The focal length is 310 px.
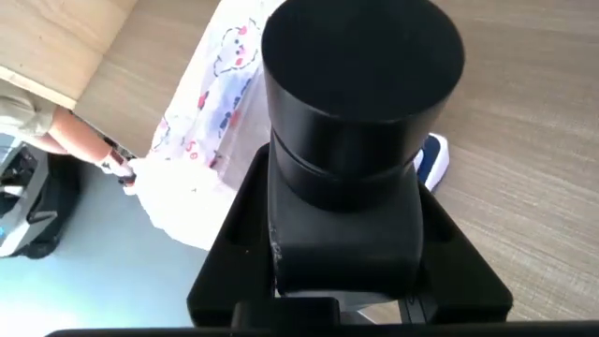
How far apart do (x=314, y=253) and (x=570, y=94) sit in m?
0.342

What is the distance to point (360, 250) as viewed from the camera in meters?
0.071

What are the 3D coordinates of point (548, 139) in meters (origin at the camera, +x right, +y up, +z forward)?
(0.237, 0.022, 0.280)

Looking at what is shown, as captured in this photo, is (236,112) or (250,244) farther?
(236,112)

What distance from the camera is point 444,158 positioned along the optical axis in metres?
0.275

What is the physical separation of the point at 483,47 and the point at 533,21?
0.165ft

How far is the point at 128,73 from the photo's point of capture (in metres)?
0.603

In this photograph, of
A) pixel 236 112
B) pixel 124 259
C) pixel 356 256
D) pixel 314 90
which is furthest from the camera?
pixel 124 259

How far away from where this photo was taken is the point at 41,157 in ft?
4.909

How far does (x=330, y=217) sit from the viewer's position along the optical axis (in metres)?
0.073

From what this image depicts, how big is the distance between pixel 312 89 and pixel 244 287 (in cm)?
5.0

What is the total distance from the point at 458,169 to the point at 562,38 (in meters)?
0.164

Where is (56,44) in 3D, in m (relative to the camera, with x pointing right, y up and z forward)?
(-0.469, 0.233, 0.591)

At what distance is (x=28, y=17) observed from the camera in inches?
21.50

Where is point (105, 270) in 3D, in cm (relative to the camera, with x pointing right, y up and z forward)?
(-88.3, -49.3, 138.8)

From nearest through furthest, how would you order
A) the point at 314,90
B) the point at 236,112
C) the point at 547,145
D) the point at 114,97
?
the point at 314,90, the point at 547,145, the point at 236,112, the point at 114,97

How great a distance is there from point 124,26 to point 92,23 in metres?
0.060

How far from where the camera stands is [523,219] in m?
0.271

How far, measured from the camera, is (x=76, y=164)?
1578 millimetres

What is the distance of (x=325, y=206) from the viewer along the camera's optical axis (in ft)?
0.237

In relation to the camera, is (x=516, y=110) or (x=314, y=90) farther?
(x=516, y=110)

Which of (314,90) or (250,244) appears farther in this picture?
(250,244)
